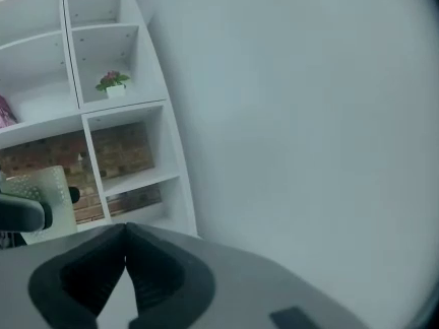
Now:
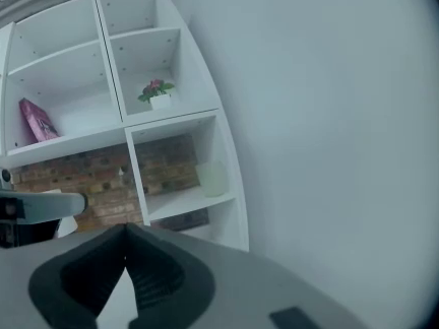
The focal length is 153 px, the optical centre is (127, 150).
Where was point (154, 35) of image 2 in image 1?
[114, 29]
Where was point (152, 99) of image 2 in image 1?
[109, 88]
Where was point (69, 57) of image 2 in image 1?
[31, 45]
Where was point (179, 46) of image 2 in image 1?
[136, 41]
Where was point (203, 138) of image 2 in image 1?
[154, 126]
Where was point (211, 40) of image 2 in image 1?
[168, 37]
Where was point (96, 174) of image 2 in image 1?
[56, 160]
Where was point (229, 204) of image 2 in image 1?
[175, 186]
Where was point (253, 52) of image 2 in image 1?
[202, 51]
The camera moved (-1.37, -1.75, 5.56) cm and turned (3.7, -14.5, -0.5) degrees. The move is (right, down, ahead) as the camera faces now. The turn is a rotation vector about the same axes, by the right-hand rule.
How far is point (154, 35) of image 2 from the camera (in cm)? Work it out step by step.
In image 1: (114, 29)
Lens distortion: too large to triangulate
Estimated depth ≈ 45.9 cm
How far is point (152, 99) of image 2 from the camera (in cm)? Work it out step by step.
In image 1: (109, 88)
Lens distortion: small
With the camera's turn undone = (109, 88) rotated by (-3.7, 14.5, 0.5) degrees = (148, 99)
Disparity in x = 148 - 152 = -4 px, too small to triangulate
Estimated depth ≈ 48.1 cm
